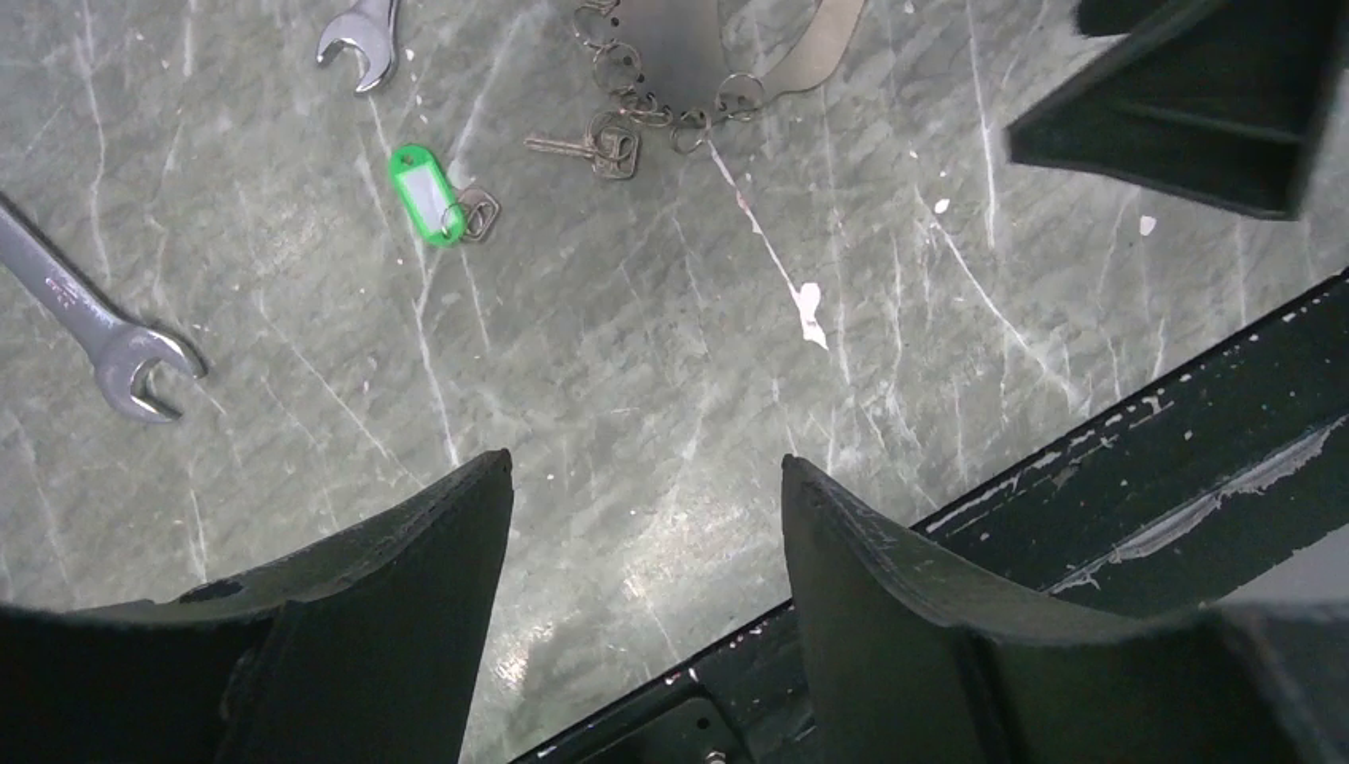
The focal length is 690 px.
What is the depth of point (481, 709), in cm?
35.1
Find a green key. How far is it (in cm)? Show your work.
Pixel: (433, 206)
Endpoints: (401, 147), (453, 242)
Size in the image = sqrt((453 - 401)^2 + (242 - 147)^2) = 108 px
True size: about 5.0 cm
Depth = focal length * true size / size in the image = 690 * 5.0 / 108 = 31.9 cm
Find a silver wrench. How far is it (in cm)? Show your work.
Pixel: (358, 31)
Endpoints: (319, 45), (393, 47)
Size in the image = sqrt((393 - 319)^2 + (47 - 45)^2) = 74 px
True size: about 3.4 cm
Depth = focal length * true size / size in the image = 690 * 3.4 / 74 = 31.7 cm
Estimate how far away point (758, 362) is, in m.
0.339
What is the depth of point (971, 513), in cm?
35.2
